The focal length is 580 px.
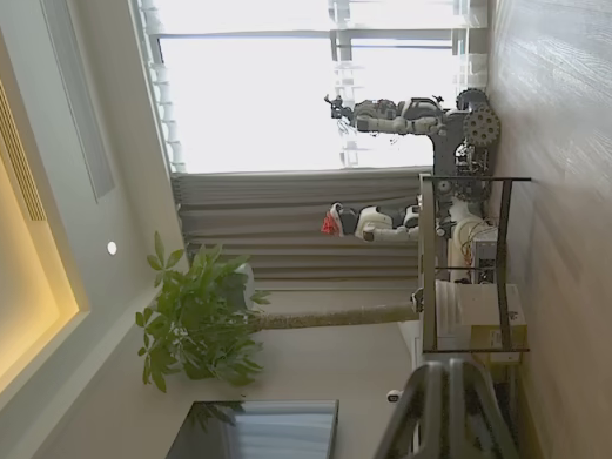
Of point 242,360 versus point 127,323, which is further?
point 127,323

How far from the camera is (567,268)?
1.84 metres

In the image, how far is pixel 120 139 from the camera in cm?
467.0

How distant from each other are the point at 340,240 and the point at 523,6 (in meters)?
2.26

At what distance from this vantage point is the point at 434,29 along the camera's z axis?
12.973 feet

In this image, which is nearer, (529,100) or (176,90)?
(529,100)

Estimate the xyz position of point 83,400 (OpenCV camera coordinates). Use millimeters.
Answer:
(-1293, 1034, 3774)

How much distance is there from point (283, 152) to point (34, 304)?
1.87 meters

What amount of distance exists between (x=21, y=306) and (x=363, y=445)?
2176 mm

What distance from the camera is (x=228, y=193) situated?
15.162 feet

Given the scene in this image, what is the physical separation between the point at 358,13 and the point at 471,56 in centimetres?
79.8

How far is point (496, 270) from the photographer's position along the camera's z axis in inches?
106.19

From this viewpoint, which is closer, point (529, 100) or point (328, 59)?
point (529, 100)

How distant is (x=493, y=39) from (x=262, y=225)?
2.12 meters

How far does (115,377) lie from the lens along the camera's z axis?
394.8cm

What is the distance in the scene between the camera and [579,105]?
1.72 meters

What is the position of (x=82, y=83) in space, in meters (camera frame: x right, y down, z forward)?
(-1.437, -0.949, 4.418)

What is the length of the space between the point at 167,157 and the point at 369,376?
2367 millimetres

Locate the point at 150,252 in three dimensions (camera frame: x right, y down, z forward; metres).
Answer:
(-1.199, 0.208, 5.074)

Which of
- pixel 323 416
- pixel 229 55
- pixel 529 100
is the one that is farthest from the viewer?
pixel 229 55

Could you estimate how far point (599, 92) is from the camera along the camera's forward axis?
1527 millimetres

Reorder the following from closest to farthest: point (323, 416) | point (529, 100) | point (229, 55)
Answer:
point (529, 100), point (323, 416), point (229, 55)

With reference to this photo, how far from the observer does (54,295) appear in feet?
13.15
